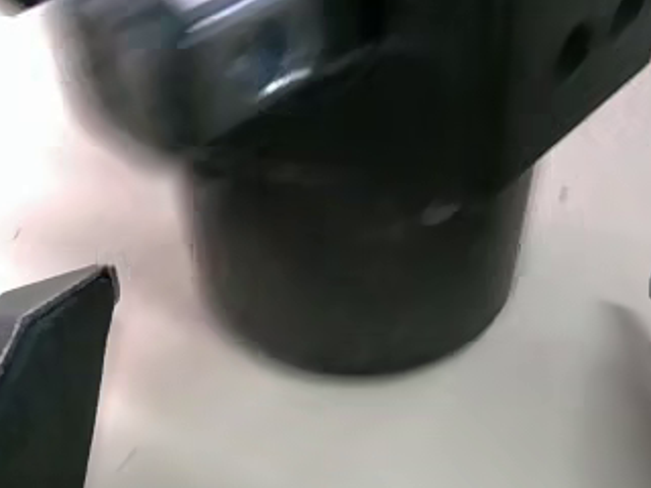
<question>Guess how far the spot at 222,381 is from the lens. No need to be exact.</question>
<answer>10 centimeters</answer>
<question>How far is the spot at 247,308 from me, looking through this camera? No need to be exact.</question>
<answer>10 centimeters</answer>
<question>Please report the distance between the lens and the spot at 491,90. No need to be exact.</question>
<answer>6 centimeters</answer>
